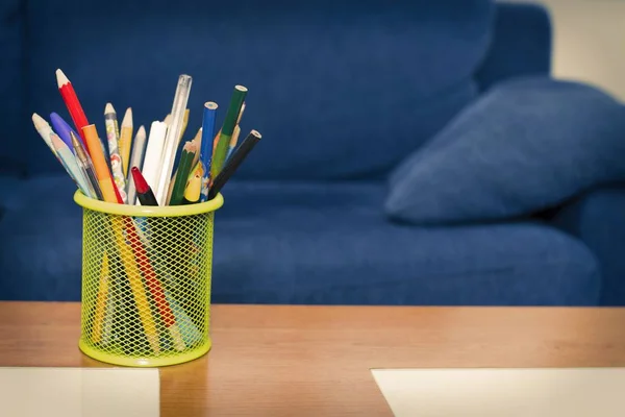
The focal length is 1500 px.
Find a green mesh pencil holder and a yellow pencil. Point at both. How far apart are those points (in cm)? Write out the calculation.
Green mesh pencil holder: pixel (145, 281), depth: about 93.0 cm
Yellow pencil: pixel (135, 284), depth: about 92.8 cm
Difference in the image plane: about 0.6 cm
Depth difference = 93.0 - 92.8 = 0.2 cm
Total distance = sqrt(difference in the image plane^2 + depth difference^2) = sqrt(0.6^2 + 0.2^2) = 0.6 cm
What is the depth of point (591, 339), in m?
1.06
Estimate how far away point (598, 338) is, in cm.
106.0
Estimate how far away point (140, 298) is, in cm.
93.1
